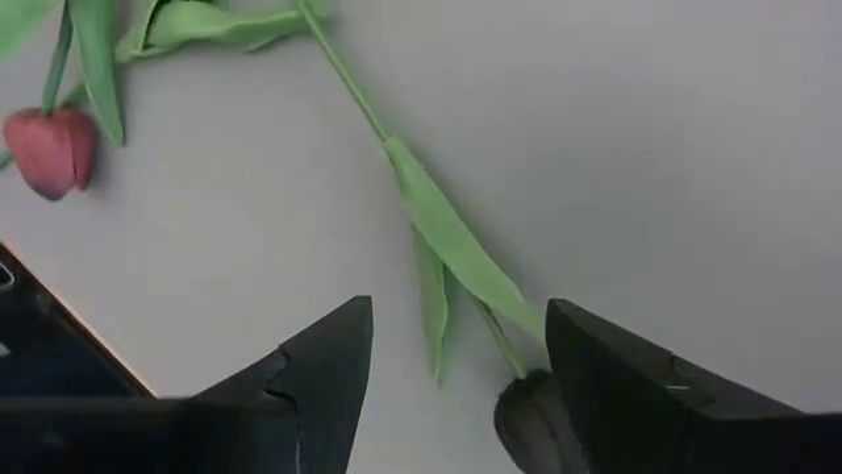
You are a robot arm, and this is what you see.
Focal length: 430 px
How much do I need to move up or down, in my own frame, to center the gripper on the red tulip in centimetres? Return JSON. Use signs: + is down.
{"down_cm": -3}
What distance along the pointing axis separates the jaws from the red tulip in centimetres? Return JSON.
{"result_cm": 11}
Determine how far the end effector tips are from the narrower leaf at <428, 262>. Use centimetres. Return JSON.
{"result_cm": 7}
